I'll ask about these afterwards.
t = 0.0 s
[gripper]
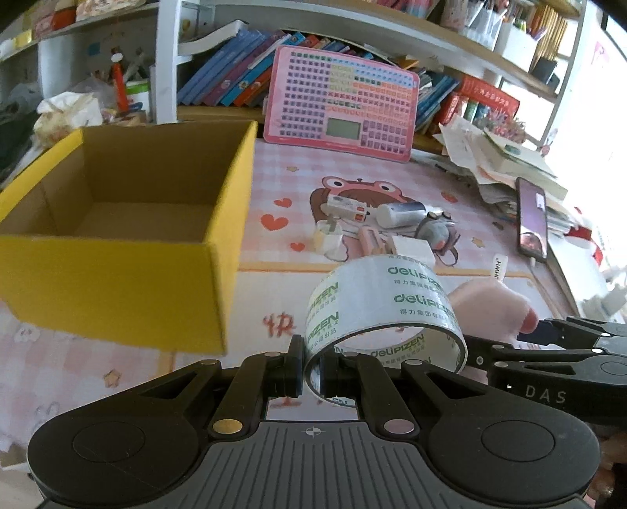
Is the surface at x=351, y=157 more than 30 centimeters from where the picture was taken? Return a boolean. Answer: true
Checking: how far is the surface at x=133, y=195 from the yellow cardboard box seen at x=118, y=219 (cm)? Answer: 3.9
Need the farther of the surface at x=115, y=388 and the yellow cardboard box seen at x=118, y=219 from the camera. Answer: yellow cardboard box seen at x=118, y=219
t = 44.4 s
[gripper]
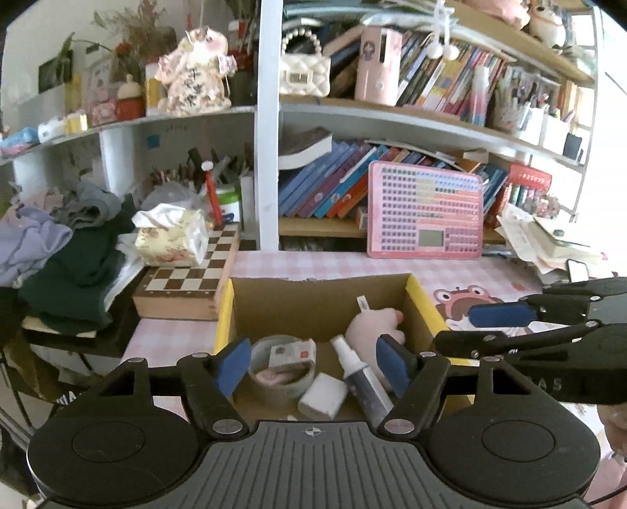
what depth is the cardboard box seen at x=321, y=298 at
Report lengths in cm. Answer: 37.1
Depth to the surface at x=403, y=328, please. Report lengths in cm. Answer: 37.8
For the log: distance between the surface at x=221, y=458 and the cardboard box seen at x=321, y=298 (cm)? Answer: 32.4
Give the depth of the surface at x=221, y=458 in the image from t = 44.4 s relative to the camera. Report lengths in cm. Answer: 4.9
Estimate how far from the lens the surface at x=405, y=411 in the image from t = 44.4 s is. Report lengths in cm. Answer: 6.5
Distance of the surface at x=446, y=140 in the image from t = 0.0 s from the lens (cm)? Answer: 54.3
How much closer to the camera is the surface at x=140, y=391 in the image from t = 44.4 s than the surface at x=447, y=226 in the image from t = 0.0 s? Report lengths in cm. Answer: 29.4
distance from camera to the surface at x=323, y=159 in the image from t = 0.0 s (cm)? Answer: 51.8
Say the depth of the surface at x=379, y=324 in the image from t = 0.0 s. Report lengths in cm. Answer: 10.7
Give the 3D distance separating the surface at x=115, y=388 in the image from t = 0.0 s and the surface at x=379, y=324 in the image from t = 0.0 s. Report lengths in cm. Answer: 20.8
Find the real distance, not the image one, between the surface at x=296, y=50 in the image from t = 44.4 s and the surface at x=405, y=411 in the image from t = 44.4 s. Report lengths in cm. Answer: 62.2
